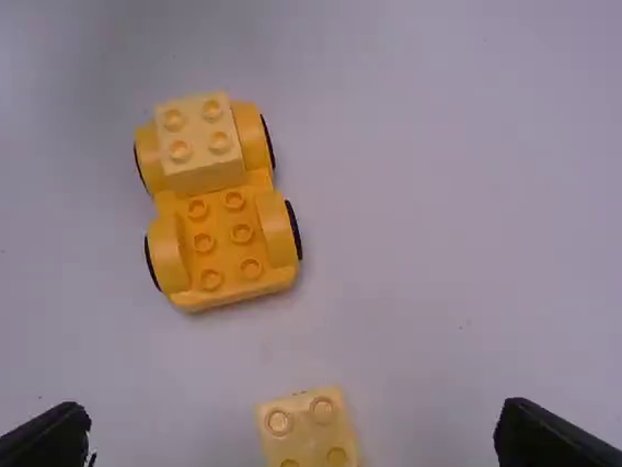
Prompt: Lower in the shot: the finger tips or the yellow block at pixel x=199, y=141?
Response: The finger tips.

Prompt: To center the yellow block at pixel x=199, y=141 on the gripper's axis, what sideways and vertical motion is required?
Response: Left by 0.038 meters and up by 0.043 meters.

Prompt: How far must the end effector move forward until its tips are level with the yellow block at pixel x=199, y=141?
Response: 0.108 meters.

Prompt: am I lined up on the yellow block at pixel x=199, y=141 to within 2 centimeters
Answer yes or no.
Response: No.

